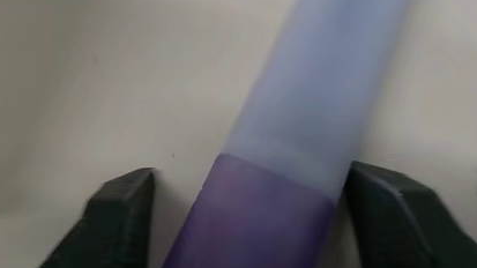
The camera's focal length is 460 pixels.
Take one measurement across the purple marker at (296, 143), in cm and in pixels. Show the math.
Actual size ≈ 2.5 cm
Edge pixels: (237, 122), (350, 163)
Size in the image = √((350 - 237)² + (163 - 122)²) = 120 px
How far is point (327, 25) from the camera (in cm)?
10.6
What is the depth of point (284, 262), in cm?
8.4
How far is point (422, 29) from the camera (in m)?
0.12
